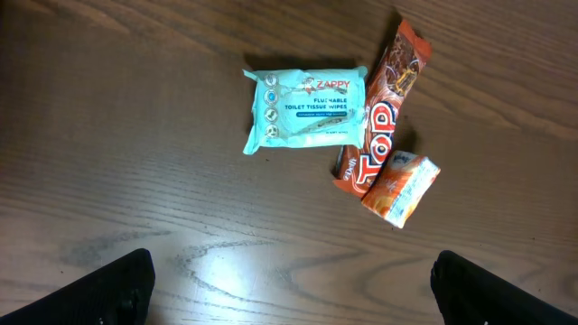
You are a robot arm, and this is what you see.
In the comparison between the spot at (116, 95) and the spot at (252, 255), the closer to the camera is the spot at (116, 95).
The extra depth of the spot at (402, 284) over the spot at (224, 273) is fifty-two millimetres.
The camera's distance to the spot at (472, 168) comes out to three hundred sixty-one millimetres.
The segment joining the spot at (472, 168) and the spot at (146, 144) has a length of three hundred seventy-two millimetres.
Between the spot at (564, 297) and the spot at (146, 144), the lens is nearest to the spot at (146, 144).
